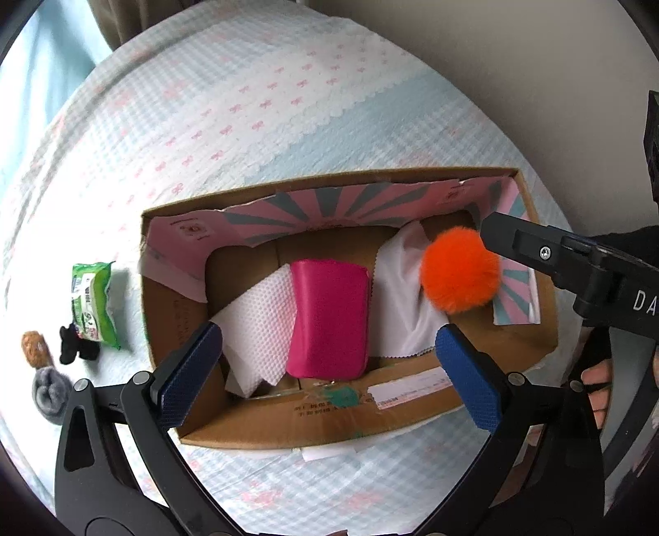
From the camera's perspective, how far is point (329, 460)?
20.2 centimetres

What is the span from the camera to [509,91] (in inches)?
12.54

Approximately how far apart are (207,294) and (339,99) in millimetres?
277

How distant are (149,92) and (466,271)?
1.622 feet

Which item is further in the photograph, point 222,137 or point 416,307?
point 222,137

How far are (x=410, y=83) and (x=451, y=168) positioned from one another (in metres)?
0.247

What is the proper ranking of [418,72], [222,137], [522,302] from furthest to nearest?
[418,72]
[222,137]
[522,302]

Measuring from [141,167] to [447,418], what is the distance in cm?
48.0

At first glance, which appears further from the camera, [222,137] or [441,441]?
[222,137]

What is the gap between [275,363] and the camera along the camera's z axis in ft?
0.667

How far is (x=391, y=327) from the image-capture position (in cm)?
23.1

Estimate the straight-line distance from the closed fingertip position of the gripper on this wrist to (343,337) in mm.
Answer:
67

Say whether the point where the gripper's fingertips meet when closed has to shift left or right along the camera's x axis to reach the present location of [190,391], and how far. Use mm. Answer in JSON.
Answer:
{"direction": "left", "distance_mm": 52}

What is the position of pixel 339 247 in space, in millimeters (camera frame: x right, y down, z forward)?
(9, -7, 241)

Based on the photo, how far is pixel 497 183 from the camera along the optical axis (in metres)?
0.184

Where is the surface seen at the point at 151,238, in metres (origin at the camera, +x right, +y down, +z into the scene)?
(-0.127, -0.012, 0.149)

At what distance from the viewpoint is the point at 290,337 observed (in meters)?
0.214

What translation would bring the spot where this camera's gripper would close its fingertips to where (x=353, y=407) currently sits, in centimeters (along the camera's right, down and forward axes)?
(1.7, 7.4, 2.8)

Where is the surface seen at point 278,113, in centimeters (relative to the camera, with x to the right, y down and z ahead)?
(-6.3, -17.4, 27.3)

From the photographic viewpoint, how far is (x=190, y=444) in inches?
4.65

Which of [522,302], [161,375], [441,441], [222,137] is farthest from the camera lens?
[222,137]

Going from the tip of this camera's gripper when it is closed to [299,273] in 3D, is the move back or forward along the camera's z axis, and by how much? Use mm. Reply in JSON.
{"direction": "forward", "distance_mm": 62}

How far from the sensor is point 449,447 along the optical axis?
20.7 centimetres

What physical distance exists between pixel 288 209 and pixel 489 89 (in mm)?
492

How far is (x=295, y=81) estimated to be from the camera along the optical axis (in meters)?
0.285

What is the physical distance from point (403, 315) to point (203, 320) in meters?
0.185

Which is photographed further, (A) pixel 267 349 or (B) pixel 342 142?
(B) pixel 342 142
